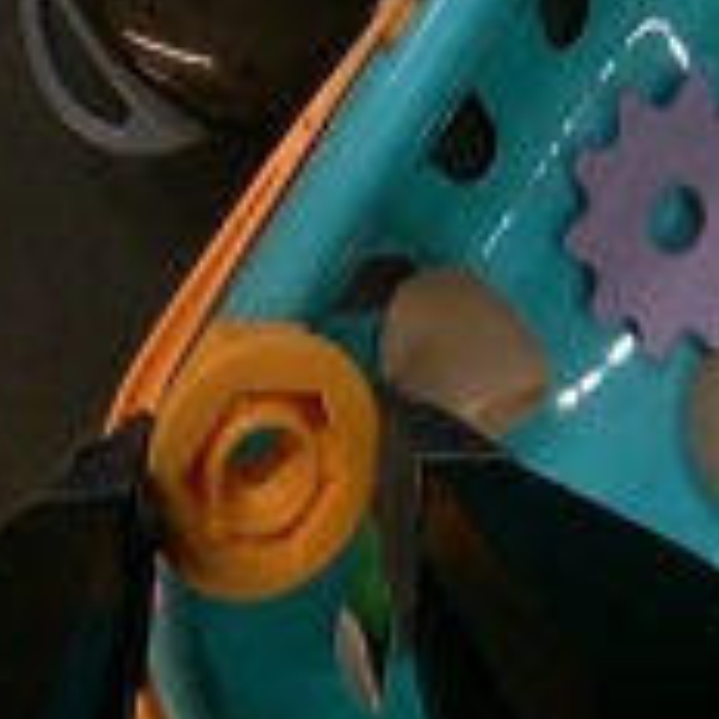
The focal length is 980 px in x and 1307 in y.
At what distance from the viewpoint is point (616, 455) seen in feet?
0.89

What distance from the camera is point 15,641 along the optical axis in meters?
0.08

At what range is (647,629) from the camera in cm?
8.6

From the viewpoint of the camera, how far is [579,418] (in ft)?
0.89

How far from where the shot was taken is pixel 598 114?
26.0cm

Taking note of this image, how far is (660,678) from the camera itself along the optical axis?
0.264 ft

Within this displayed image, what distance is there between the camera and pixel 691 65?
25.7 cm

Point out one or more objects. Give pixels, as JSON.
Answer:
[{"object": "yellow nut", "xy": [263, 455]}]
